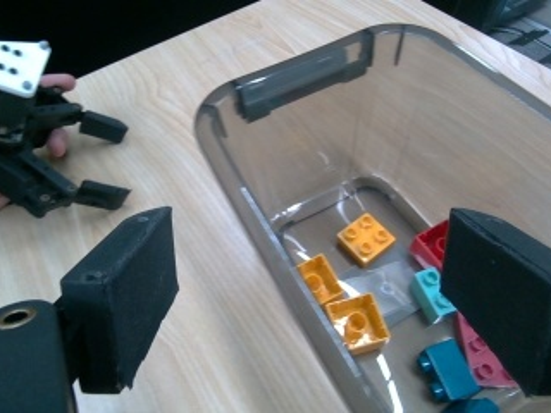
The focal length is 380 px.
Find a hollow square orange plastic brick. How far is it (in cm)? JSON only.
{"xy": [365, 238], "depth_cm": 28.3}
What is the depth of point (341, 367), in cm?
12.8
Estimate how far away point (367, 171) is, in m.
0.33
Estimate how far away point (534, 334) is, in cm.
6.9
